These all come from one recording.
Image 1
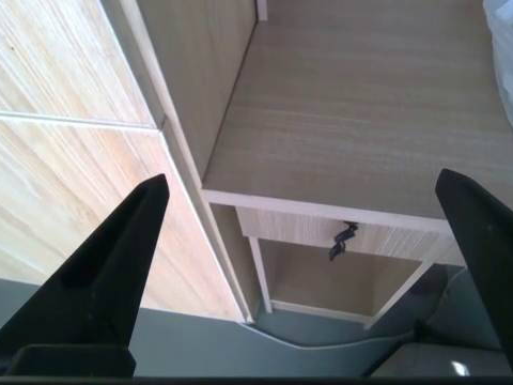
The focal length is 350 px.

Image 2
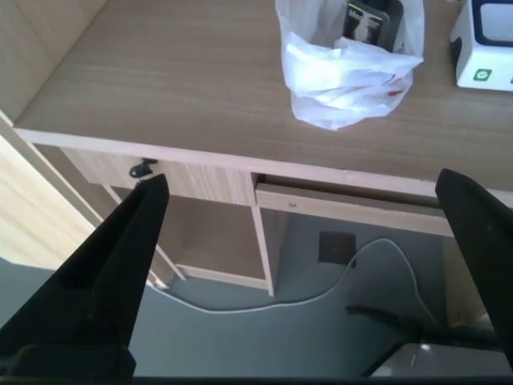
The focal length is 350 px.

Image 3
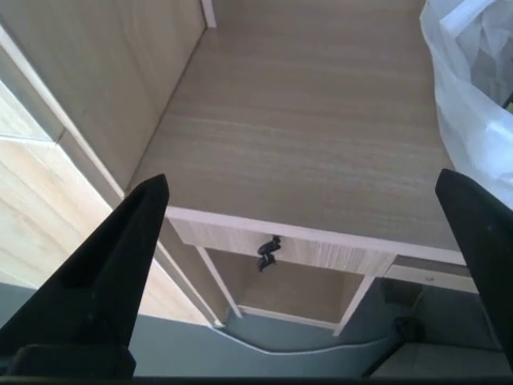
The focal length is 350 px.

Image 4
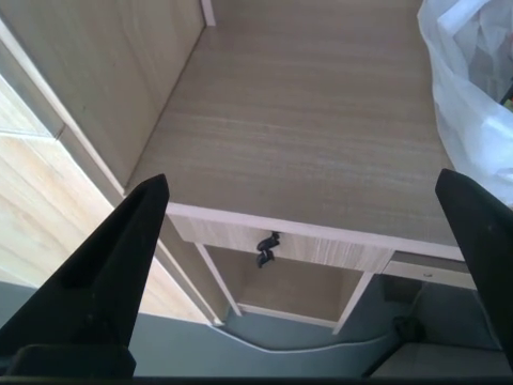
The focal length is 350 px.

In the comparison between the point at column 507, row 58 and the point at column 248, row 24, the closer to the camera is the point at column 507, row 58.
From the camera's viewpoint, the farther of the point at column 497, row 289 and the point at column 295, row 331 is the point at column 295, row 331.
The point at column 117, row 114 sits 13.5 inches from the camera.
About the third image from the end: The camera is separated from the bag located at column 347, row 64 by 13.8 inches.
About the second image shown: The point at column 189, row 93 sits 17.7 inches from the camera.
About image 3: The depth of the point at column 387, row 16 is 20.3 inches.
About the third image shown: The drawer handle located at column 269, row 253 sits 15.4 inches from the camera.
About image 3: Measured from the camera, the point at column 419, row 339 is 33.4 inches away.
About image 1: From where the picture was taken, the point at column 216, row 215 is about 16.5 inches away.
